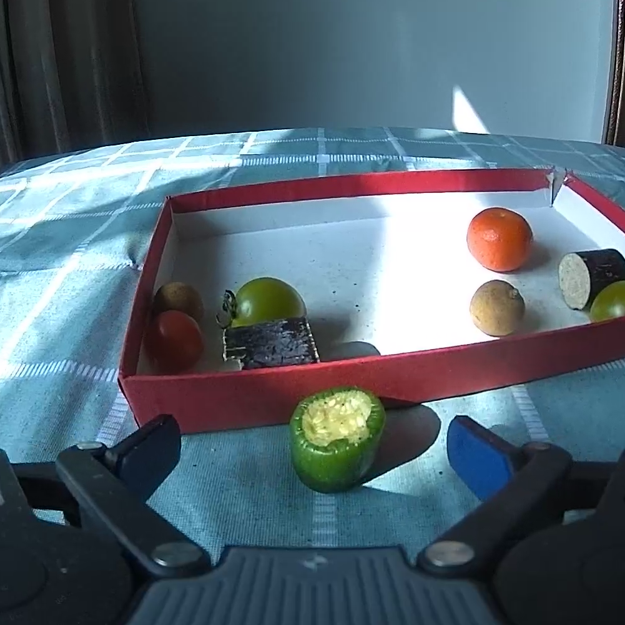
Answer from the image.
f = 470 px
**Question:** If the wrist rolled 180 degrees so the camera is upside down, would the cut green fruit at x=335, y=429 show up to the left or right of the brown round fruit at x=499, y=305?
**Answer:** Right

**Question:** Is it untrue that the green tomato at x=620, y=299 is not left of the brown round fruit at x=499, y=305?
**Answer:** No

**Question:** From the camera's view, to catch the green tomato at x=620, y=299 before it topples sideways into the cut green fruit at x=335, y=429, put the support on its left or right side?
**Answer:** Left

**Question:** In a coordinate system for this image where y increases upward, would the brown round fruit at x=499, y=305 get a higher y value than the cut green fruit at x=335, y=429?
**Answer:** Yes

